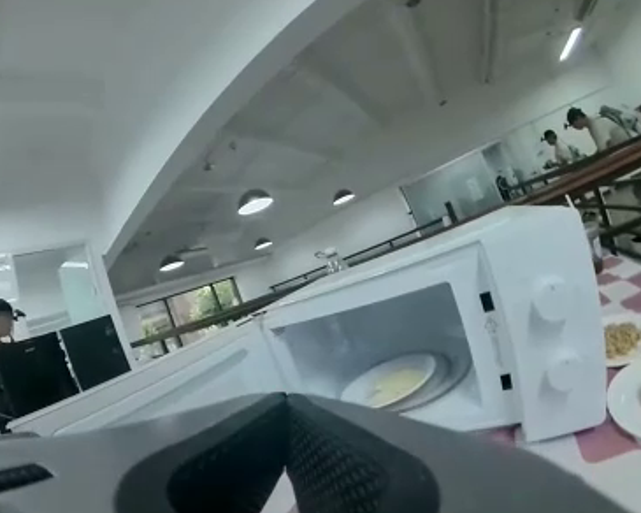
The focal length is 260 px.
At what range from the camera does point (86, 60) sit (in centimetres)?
151.3

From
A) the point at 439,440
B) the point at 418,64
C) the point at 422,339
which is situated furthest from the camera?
the point at 418,64

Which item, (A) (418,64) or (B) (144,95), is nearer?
(B) (144,95)

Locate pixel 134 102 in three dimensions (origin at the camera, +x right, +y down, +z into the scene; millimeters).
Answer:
(-1567, -1353, 1762)

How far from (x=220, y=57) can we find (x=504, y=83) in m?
4.94

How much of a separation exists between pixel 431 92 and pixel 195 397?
516.2cm

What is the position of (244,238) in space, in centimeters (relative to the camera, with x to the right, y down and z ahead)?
(-147.5, -36.7, 503.0)

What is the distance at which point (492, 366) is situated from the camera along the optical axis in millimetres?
264

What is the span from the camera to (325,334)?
567mm

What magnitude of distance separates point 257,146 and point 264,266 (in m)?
2.32

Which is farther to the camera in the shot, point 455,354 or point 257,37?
point 257,37

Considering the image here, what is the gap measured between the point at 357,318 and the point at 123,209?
2.52 m

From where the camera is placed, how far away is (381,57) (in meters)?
2.94

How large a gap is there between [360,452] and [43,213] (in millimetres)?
3596

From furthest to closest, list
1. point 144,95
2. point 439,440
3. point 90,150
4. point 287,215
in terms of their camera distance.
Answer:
point 287,215 > point 90,150 > point 144,95 > point 439,440

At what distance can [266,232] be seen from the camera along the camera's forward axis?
16.240 feet

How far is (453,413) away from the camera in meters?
0.30

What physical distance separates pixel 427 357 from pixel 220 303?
15.741ft

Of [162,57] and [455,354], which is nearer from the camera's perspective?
[455,354]

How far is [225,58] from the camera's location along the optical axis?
1.22 meters

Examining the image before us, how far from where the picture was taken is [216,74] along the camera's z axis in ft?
4.16

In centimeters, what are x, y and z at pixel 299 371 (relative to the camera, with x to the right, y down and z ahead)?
(-3.3, 19.9, 43.4)

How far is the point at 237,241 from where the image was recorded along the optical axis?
16.168 ft
